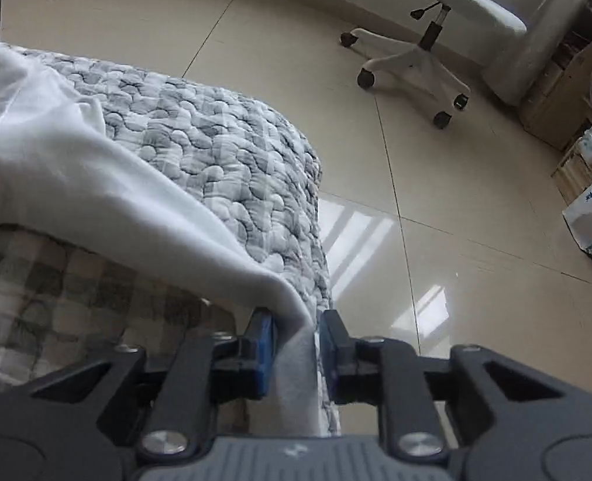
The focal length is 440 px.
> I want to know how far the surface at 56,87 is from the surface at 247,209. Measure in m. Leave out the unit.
0.159
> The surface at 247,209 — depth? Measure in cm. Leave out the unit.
26.6
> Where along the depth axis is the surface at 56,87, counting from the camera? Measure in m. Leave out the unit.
0.252
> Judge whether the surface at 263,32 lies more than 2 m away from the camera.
No
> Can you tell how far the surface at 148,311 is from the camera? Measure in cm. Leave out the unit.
19.4
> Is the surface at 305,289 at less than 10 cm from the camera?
No
